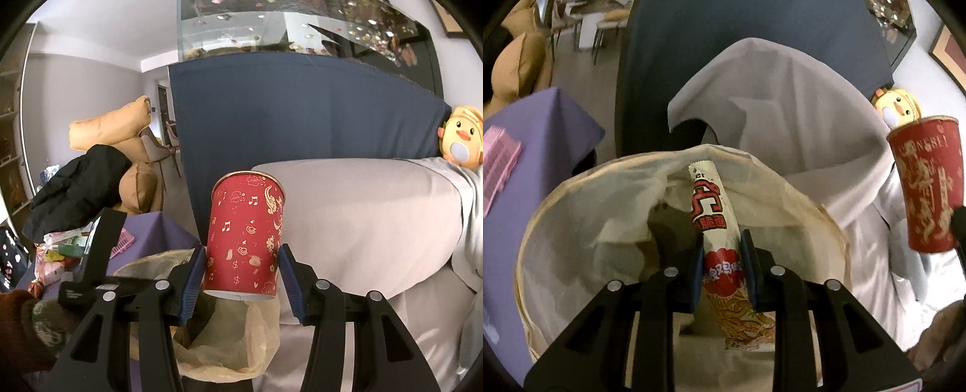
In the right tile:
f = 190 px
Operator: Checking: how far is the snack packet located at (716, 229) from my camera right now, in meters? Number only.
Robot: 0.113
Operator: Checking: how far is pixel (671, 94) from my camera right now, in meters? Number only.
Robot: 0.255
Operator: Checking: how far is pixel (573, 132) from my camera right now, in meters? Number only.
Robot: 0.221
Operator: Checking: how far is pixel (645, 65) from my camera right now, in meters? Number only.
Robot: 0.193
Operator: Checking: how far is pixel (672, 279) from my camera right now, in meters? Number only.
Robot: 0.076
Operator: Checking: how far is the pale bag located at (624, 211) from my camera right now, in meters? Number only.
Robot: 0.140
